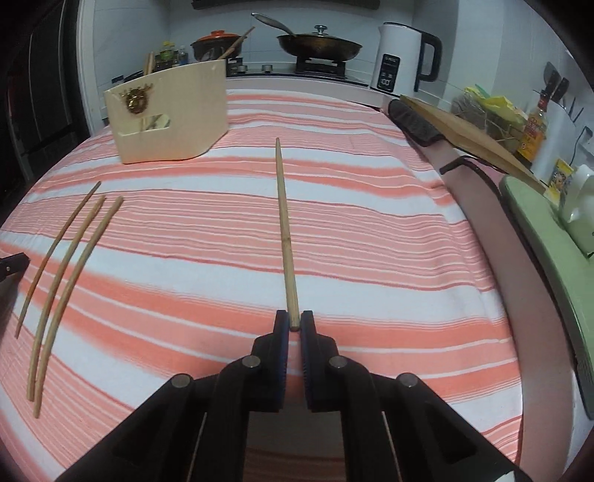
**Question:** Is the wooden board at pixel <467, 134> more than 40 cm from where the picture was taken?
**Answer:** no

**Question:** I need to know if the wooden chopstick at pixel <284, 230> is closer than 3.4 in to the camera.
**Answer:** no

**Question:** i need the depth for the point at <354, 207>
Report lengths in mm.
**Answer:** 195

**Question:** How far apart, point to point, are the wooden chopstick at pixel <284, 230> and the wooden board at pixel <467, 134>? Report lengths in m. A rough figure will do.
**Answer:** 0.30

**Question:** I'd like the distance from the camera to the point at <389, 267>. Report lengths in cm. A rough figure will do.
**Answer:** 15

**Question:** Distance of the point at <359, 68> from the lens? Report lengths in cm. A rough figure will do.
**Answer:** 81

